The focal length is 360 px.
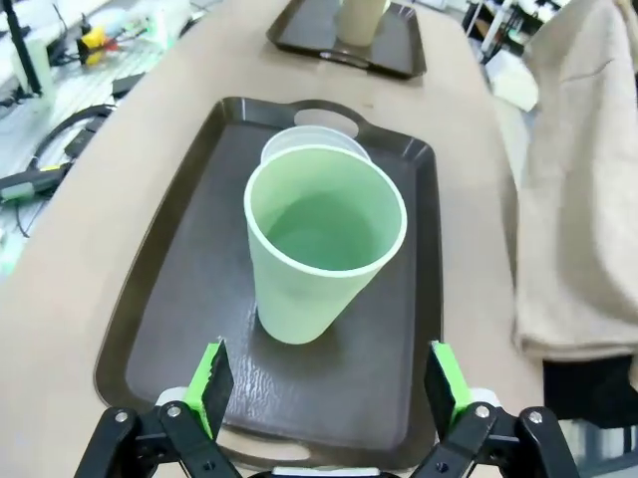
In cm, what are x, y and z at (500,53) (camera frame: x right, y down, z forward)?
(134.7, -147.5, 224.4)

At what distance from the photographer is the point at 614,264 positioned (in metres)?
0.249

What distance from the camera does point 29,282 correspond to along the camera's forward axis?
287 millimetres

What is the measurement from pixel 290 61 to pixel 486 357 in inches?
20.64

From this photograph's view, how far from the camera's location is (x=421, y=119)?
521 millimetres

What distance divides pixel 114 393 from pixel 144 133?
12.65 inches

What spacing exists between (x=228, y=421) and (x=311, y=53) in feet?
1.835

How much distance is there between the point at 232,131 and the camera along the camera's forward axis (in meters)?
0.431

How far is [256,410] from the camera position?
0.270 m

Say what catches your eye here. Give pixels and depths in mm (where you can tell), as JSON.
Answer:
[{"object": "mat", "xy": [583, 199]}, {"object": "cup", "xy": [319, 249], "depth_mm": 279}, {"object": "tray", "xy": [190, 279], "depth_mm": 320}]

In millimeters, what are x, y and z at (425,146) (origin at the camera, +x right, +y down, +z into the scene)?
(132, -130, 445)

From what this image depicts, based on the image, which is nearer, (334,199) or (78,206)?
(334,199)

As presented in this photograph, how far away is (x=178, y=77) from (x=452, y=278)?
48.1 cm

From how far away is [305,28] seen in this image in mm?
621

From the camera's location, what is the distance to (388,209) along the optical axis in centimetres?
20.5

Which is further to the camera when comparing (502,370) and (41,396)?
(502,370)

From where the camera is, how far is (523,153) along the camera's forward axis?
6.654 ft
